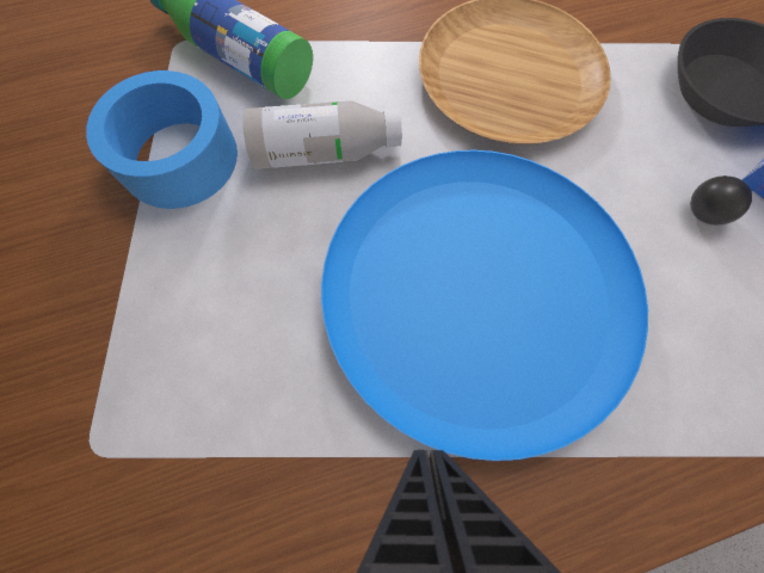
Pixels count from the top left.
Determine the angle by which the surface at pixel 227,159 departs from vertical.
roughly 0 deg
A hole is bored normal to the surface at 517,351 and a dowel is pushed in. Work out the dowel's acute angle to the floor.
roughly 90 deg
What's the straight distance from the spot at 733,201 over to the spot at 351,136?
roughly 12 inches
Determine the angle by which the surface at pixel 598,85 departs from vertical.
roughly 51 deg
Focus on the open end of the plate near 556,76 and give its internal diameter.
roughly 7 inches
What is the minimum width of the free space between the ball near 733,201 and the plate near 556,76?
roughly 4 inches
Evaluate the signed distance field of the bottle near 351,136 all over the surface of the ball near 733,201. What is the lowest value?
roughly 10 inches
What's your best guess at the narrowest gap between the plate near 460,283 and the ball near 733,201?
roughly 3 inches
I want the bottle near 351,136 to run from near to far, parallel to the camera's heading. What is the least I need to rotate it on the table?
roughly 82 deg
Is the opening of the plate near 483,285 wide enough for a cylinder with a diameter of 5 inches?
yes
